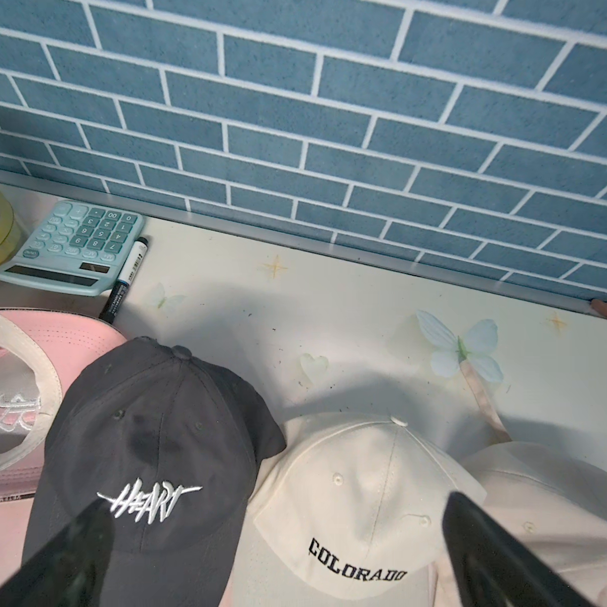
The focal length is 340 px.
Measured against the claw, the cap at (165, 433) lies left.
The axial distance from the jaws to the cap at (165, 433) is 5.2 in.
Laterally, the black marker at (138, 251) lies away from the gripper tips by 6.7 in to the left.
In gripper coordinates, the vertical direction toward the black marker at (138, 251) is down.
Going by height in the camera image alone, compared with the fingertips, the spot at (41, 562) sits lower.
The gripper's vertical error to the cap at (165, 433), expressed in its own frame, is 4.1 in down.
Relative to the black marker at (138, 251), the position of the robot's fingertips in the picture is lower.
